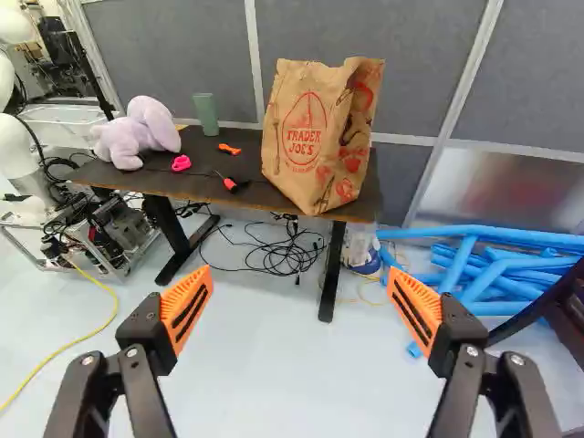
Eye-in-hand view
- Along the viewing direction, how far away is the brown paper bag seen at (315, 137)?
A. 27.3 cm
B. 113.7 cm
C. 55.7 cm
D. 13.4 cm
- C
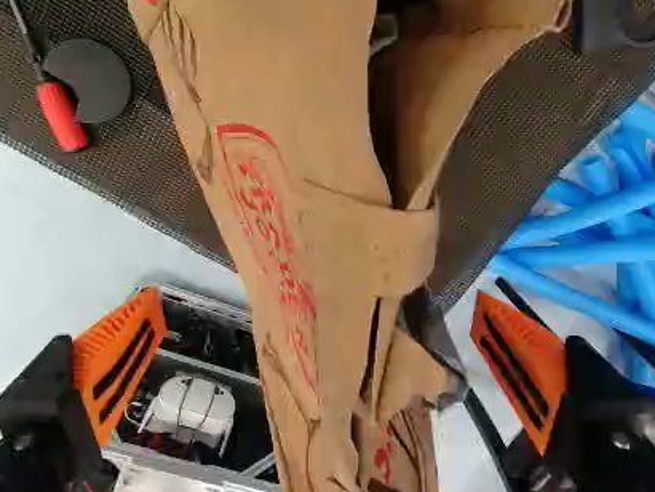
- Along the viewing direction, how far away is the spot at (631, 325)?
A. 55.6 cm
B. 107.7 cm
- B
